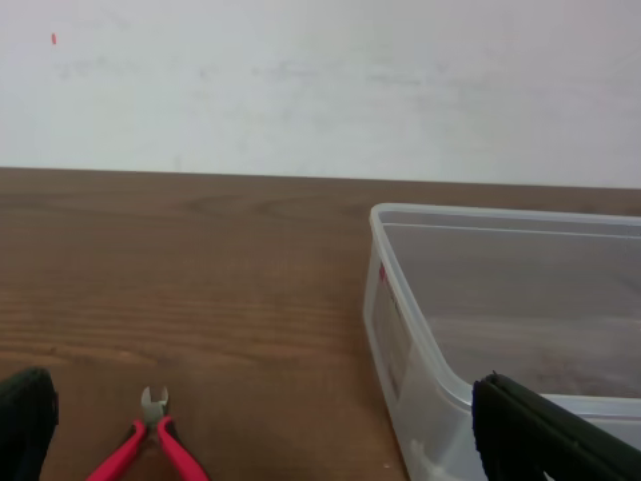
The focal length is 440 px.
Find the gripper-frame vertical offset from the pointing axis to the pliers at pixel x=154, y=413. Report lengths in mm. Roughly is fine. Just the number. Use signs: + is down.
148
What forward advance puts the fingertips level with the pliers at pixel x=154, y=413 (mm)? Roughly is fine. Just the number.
129
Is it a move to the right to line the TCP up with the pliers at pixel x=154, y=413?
No.
